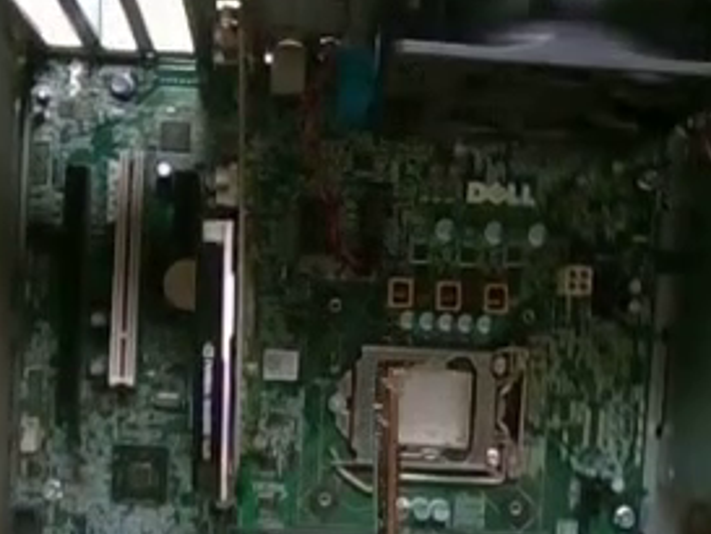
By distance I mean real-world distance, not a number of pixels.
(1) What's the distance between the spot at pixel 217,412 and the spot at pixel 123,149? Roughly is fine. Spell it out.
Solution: one hundred twenty-five millimetres
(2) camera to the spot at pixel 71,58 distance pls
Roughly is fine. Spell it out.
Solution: three hundred ninety-eight millimetres
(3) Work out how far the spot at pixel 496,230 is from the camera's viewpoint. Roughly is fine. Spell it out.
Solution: three hundred ninety-nine millimetres
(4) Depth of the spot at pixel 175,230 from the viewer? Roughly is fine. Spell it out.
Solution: three hundred ninety-two millimetres
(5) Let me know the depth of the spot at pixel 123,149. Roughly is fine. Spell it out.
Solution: three hundred ninety-six millimetres
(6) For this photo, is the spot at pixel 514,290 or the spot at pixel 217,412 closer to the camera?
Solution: the spot at pixel 217,412
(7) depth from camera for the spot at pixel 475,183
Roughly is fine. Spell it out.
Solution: four hundred seven millimetres
